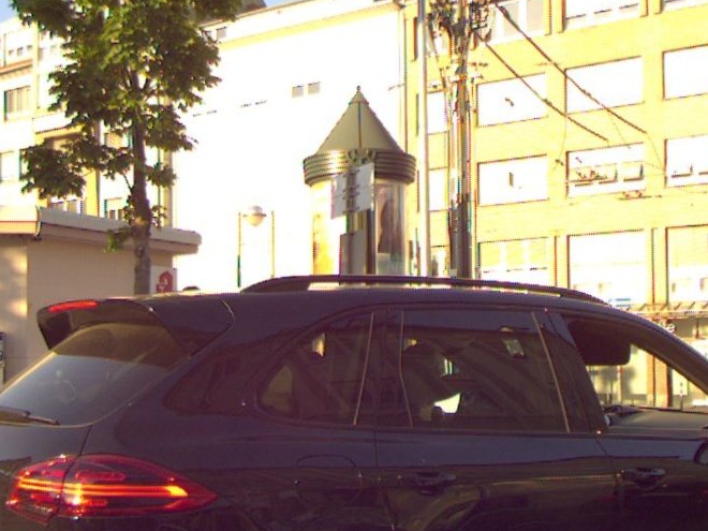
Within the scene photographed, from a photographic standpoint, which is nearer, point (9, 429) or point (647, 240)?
point (9, 429)

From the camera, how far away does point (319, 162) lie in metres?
15.5

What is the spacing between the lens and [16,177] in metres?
10.5

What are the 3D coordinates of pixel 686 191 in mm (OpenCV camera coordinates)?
(11973, -2526, 39173)

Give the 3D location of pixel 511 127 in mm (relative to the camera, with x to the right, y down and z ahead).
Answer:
(6236, -5274, 42981)

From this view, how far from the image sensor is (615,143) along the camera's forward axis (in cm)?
4082

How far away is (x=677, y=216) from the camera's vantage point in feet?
129

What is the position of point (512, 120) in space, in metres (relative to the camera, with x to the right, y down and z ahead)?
(6.25, -5.50, 42.85)

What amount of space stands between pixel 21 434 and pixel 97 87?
9.55m

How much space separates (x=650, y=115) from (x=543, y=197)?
4.93 metres

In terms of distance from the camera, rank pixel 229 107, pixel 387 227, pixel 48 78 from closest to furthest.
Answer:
pixel 48 78 → pixel 387 227 → pixel 229 107

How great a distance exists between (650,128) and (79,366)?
128ft

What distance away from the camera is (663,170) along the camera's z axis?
131ft

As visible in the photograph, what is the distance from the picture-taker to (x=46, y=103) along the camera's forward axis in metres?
10.3

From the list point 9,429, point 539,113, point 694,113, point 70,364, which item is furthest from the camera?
point 539,113

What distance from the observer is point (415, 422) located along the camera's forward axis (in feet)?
11.1

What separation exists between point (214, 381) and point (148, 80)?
25.9ft

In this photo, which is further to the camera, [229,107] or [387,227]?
[229,107]

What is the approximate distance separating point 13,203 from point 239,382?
15.7 m

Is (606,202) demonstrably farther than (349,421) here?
Yes

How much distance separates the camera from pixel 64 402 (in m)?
3.08

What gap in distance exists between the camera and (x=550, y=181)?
1650 inches

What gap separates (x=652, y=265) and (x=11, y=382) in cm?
3832
